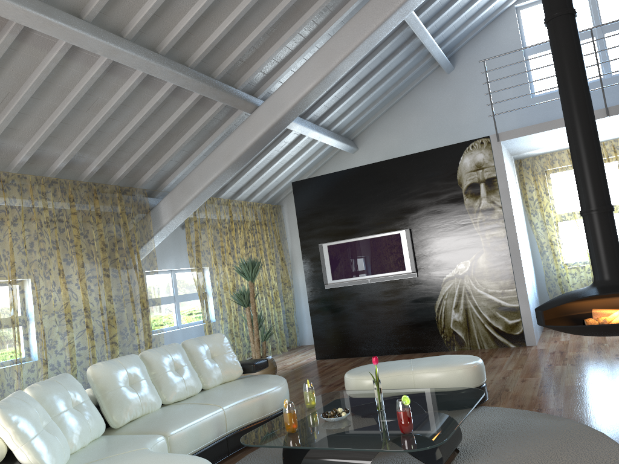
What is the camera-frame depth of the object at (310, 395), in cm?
354.5
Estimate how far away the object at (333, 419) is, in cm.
318.2
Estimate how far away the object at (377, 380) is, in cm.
325.9
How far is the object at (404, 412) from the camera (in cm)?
273.5
